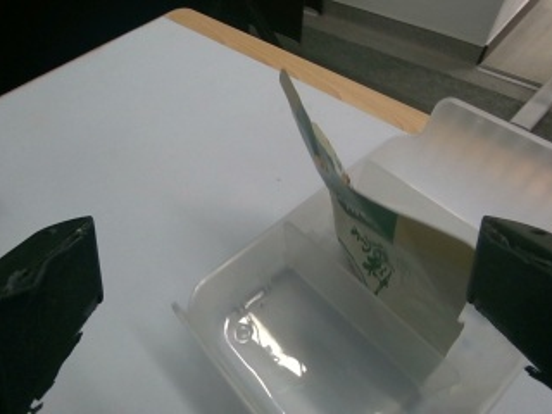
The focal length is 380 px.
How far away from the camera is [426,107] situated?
1358 millimetres

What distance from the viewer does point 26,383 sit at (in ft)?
0.191

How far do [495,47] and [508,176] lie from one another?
159.6 centimetres

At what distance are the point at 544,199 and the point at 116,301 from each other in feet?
1.032

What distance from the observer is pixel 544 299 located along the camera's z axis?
72 mm

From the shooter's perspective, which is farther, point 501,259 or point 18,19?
point 18,19

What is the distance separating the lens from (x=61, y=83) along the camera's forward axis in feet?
1.495

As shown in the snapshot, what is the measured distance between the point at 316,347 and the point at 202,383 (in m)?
0.080

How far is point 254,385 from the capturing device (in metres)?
0.243

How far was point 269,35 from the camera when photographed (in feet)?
4.749

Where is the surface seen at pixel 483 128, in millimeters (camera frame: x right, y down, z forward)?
(141, -54, 264)

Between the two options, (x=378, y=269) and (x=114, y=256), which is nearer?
(x=378, y=269)

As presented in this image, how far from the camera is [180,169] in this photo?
0.361 m

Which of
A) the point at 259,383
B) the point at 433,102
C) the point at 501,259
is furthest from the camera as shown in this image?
the point at 433,102

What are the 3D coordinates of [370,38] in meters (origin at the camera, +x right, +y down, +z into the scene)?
(0.401, -0.724, 1.637)

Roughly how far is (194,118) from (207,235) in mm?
156

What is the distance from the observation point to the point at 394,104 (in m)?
0.439
